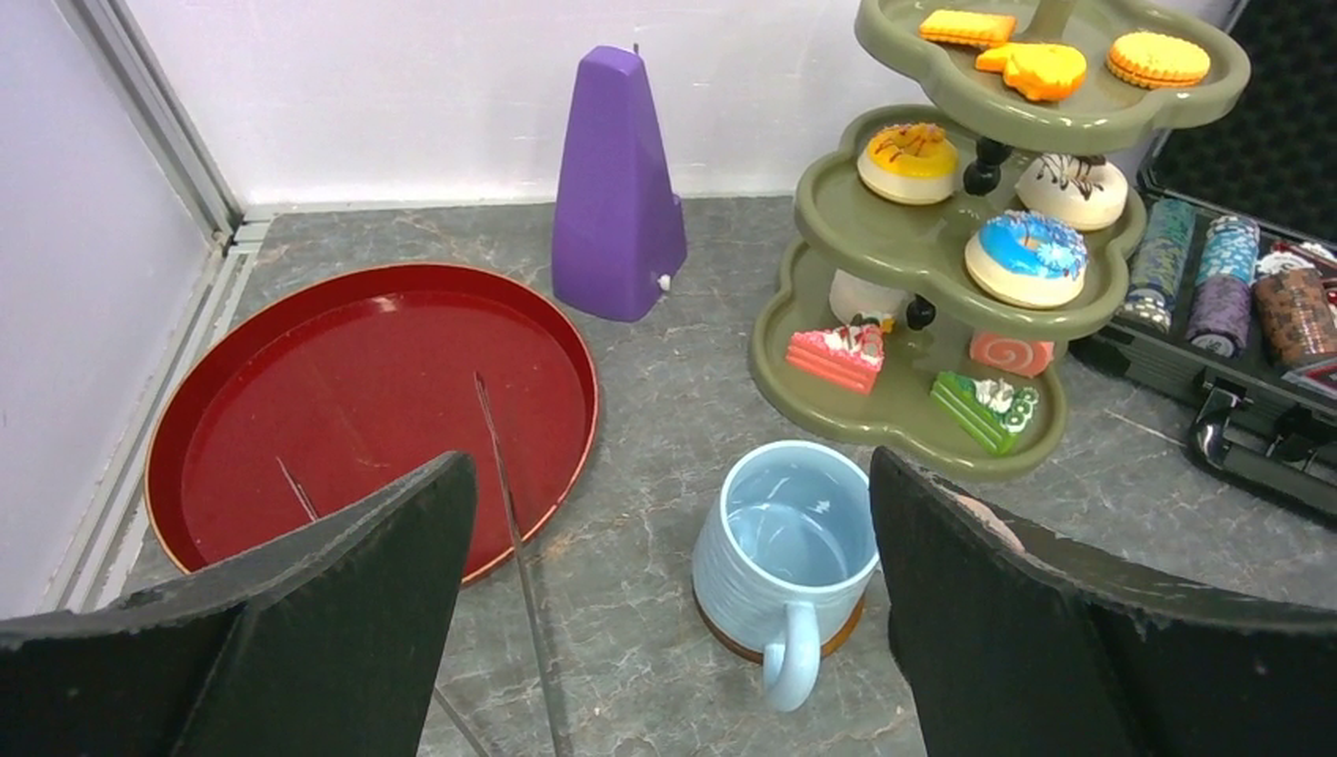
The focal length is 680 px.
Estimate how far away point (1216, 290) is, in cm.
53.4
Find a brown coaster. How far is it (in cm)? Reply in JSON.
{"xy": [735, 647], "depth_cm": 40.0}
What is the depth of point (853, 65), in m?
0.628
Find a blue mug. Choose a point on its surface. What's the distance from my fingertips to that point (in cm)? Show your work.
Where the fingertips would meet: pixel (670, 466), depth ≈ 14.9 cm
Blue mug: pixel (787, 544), depth ≈ 43.8 cm
Ahead = object depth − fingertip depth = 43.8 − 14.9 = 28.9 cm
Right of the fingertips ≈ 7.2 cm
Down from the fingertips ≈ 8.7 cm
Straight-line distance = √(ahead² + right² + down²) = √(28.9² + 7.2² + 8.7²) = 31.0 cm
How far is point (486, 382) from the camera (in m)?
0.529
